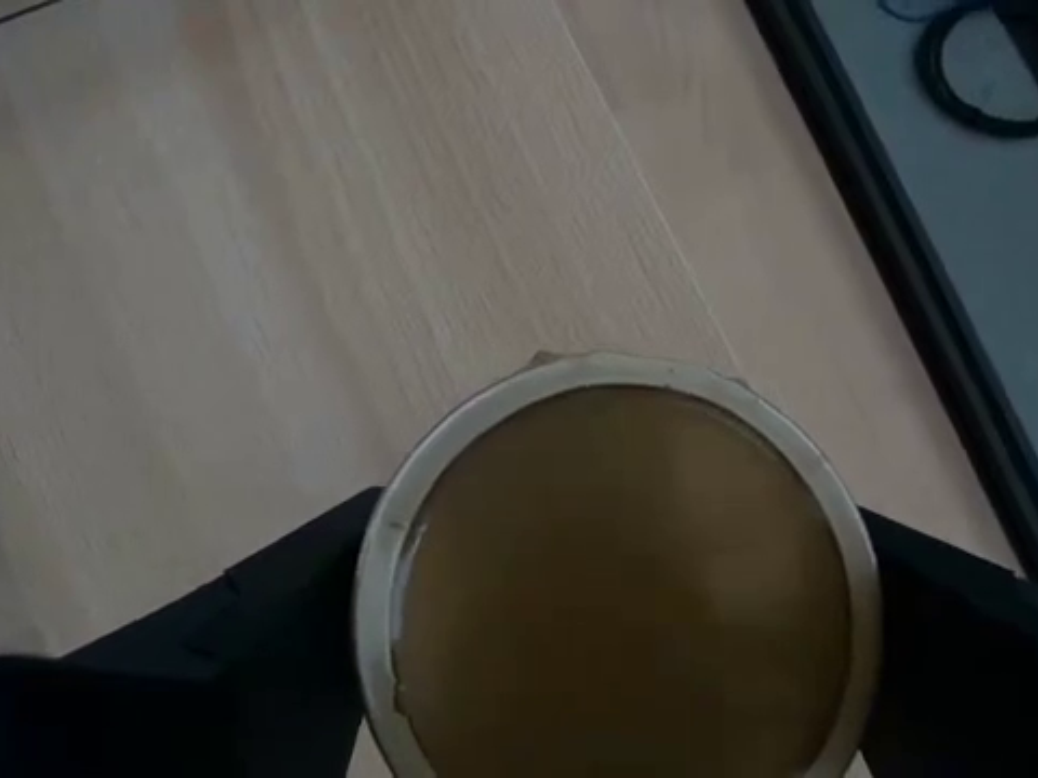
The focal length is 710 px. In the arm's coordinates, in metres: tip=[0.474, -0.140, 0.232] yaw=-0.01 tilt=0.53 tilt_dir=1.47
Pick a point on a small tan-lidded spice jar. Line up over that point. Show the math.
Small tan-lidded spice jar: at (619, 567)
Going straight down, the gripper lands at: (590, 510)
Error right in the picture ≈ -0.001 m
Error up in the picture ≈ -0.006 m
Picture right, in the arm's axes = (cos(yaw), sin(yaw)) = (cos(-0.01), sin(-0.01)) = (1.000, -0.010)
Picture up, in the arm's axes = (-sin(yaw), cos(yaw)) = (0.010, 1.000)
Move = error right × picture right + error up × picture up = -0.001 × (1.000, -0.010) + (-0.006) × (0.010, 1.000) = (-0.001, -0.006) m
New position = tip + move = (0.474, -0.140) + (-0.001, -0.006) = (0.473, -0.146) m
Distance to move = √((-0.001)² + (-0.006)²) = 0.006 m
Already lined up (within 0.02 m)? 0.006 < 0.02, so yes
